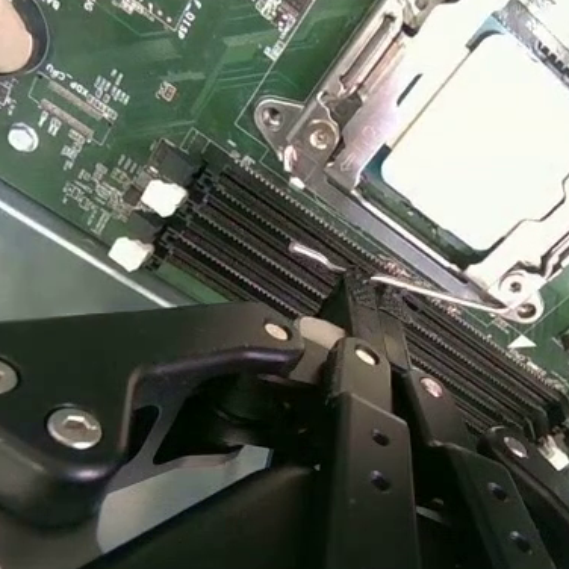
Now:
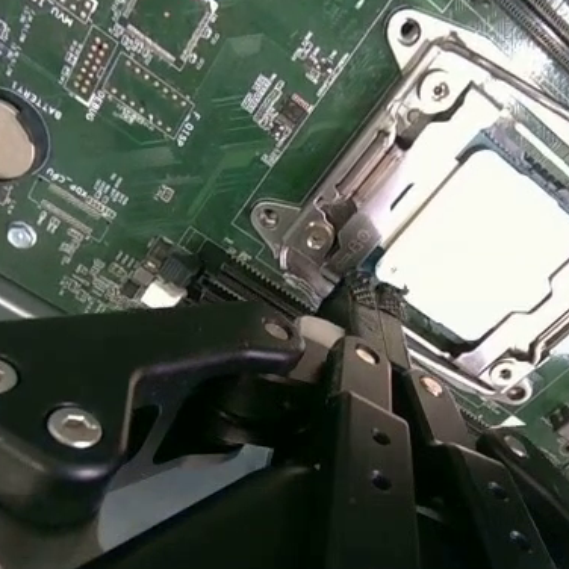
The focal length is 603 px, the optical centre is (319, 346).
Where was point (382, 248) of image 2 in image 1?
[388, 147]
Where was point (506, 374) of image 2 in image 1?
[516, 287]
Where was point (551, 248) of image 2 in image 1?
[565, 147]
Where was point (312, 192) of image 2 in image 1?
[317, 87]
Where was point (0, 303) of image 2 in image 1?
[3, 208]
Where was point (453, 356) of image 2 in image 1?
[461, 268]
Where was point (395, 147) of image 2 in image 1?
[402, 34]
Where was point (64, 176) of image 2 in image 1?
[64, 72]
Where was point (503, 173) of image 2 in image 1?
[516, 61]
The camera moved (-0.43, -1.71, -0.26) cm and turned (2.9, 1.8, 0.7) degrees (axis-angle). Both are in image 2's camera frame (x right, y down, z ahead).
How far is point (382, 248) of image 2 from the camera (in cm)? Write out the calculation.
Same point in image 1: (388, 147)
Lens distortion: small
Corrected for the turn = (388, 147) rotated by (-2.9, -1.8, -0.7) degrees = (366, 180)
Disparity in y = 180 - 248 = -68 px
Pixels from centre = 180 - 346 = -166 px
Depth = (focal length * move down - pixels from centre * move ahead) / disparity = (603 * (-1.71) - (-166) * (-0.26)) / (-68) = (-1031.13 - 43.16) / (-68) = -1074.29 / (-68) = 15.8 cm
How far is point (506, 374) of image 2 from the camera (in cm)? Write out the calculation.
Same point in image 1: (516, 287)
Lens distortion: small
Corrected for the turn = (516, 287) rotated by (-2.9, -1.8, -0.7) degrees = (494, 316)
Disparity in y = 316 - 374 = -58 px
Pixels from centre = 316 - 346 = -30 px
Depth = (focal length * move down - pixels from centre * move ahead) / disparity = (603 * (-1.71) - (-30) * (-0.26)) / (-58) = (-1031.13 - 7.8) / (-58) = -1038.93 / (-58) = 17.9 cm
